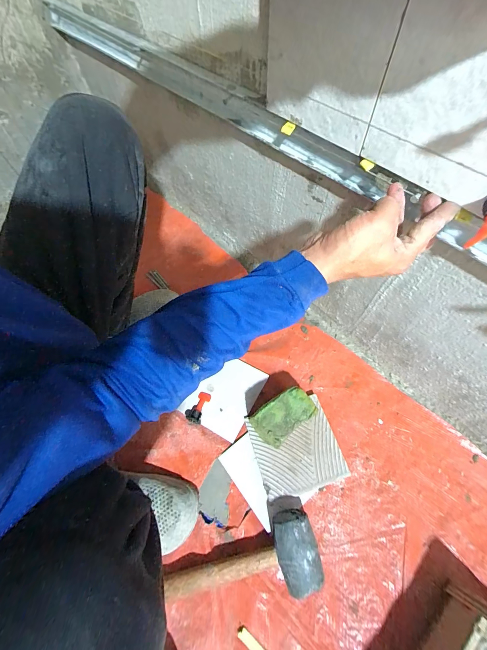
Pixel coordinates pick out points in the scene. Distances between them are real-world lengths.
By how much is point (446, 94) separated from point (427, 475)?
549mm

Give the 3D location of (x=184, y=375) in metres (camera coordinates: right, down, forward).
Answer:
(-0.055, 0.047, 0.269)

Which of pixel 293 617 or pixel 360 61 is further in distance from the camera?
pixel 293 617

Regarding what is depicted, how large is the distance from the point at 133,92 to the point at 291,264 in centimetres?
70.7

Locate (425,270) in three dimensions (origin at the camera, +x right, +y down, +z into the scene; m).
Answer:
(0.243, -0.073, 0.373)

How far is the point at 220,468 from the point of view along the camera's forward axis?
1.731ft

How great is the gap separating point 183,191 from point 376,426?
0.76 m

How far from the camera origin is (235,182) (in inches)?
22.81

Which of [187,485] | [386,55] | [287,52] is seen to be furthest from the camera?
[187,485]

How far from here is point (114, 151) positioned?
350mm

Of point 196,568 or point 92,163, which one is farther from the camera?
point 196,568

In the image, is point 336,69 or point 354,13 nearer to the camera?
point 354,13

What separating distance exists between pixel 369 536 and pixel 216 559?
0.815ft

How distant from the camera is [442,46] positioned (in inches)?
8.46

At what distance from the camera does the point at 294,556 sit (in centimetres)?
40.9

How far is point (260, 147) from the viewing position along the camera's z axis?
464mm

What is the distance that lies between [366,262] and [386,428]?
413mm

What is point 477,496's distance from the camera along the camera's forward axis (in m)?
0.48

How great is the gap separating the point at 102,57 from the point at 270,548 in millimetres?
1058

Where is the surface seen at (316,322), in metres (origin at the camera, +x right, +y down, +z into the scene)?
(0.169, -0.008, 0.653)

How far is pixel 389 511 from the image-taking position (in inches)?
18.87

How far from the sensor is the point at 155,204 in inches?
34.59

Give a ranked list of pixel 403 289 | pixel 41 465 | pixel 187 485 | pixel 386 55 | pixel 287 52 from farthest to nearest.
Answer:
pixel 187 485 → pixel 403 289 → pixel 287 52 → pixel 386 55 → pixel 41 465
